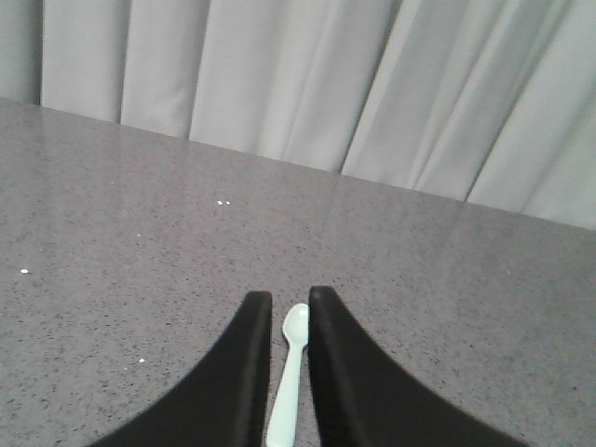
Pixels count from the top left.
pixel <254, 176> compared to pixel <583, 331>, nearer: Pixel <583, 331>.
pixel <45, 273> camera range: 0.47 meters.
distance to pixel <165, 74> minus distance to pixel <558, 312>: 0.16 meters.
pixel <168, 317> z distance from camera: 0.45 meters.
range pixel <583, 331> to pixel <45, 273>: 0.62 meters.
pixel <147, 17> distance from viewpoint: 0.71 meters.
Euclidean pixel <147, 17>–pixel <558, 312>: 0.70 meters.
